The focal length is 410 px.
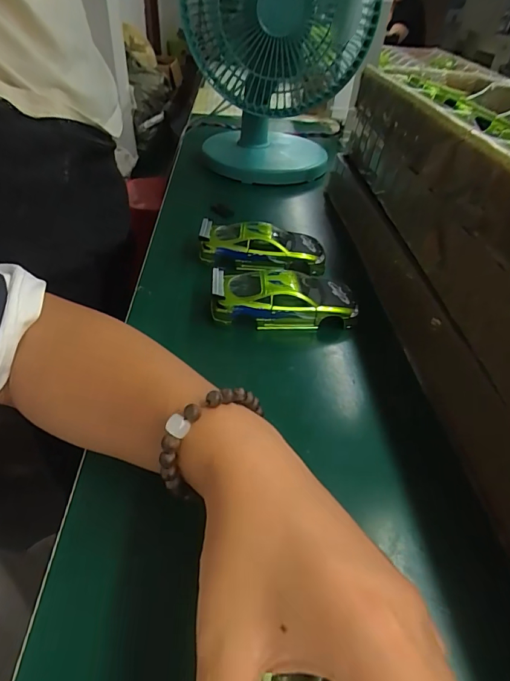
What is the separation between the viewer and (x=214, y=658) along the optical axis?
0.432 feet

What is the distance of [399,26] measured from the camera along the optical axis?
1644 mm

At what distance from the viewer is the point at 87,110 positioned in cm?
41.2

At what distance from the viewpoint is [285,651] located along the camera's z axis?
12.8 centimetres

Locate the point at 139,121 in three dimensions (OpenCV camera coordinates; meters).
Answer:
(-0.708, -1.344, 2.506)

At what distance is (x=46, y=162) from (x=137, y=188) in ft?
3.204

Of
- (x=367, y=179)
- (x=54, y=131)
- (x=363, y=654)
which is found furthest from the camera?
(x=367, y=179)

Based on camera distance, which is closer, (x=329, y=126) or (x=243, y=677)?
(x=243, y=677)

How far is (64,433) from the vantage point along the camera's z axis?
242mm

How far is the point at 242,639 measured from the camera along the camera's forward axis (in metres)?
0.131

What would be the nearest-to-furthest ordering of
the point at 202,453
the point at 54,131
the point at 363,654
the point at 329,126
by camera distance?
the point at 363,654
the point at 202,453
the point at 54,131
the point at 329,126

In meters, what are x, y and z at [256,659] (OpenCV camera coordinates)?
(0.000, 0.102, 0.130)

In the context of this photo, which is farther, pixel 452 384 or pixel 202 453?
pixel 452 384

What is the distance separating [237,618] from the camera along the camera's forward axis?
0.134 meters

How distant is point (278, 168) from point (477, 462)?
1.531ft

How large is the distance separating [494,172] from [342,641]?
25.2 centimetres

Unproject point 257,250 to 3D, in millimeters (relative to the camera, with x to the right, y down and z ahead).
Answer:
(2, -89, 405)

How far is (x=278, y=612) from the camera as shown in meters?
0.130

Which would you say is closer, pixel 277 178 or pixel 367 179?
pixel 367 179

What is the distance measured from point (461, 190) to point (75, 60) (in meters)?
0.379

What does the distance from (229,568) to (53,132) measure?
360 mm

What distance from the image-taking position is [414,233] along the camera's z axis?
1.119ft
